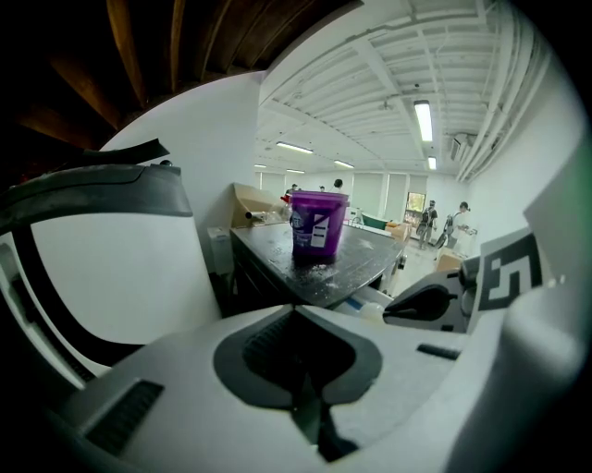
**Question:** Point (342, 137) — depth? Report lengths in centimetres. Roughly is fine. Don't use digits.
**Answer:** Two hundred eighty-nine centimetres

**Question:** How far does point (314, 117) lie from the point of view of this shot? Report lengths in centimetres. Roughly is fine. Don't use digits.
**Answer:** Two hundred twenty-six centimetres

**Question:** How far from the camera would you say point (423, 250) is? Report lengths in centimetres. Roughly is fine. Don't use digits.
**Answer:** Three hundred forty-two centimetres

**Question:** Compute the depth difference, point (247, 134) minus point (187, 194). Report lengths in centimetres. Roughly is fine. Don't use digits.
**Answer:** Eighteen centimetres

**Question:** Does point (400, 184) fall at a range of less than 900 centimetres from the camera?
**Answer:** Yep

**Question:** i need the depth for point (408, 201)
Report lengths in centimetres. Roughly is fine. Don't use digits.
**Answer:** Four hundred forty-four centimetres

